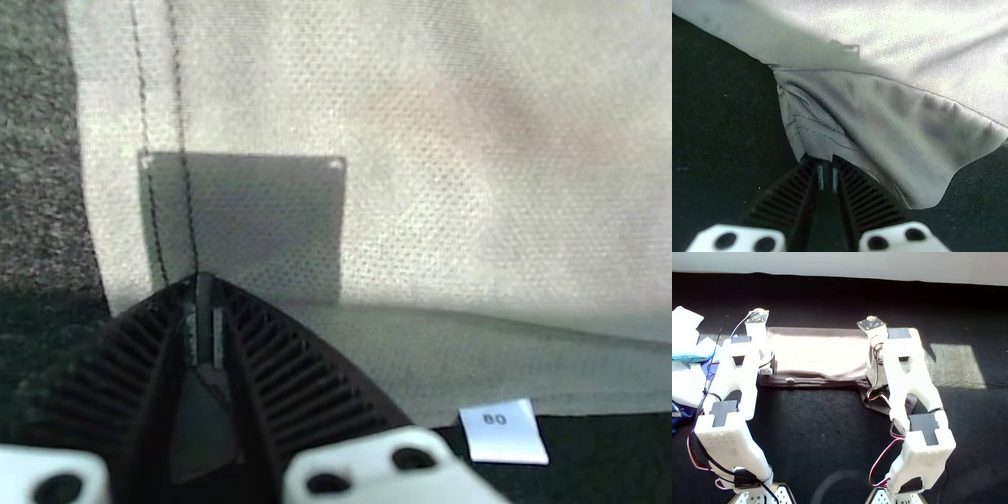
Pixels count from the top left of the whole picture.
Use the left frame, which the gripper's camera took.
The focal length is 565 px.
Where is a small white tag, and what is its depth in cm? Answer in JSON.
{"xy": [501, 429], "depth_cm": 14.1}
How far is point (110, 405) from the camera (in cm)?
8.8
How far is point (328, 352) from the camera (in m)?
0.100
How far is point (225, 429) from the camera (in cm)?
12.9
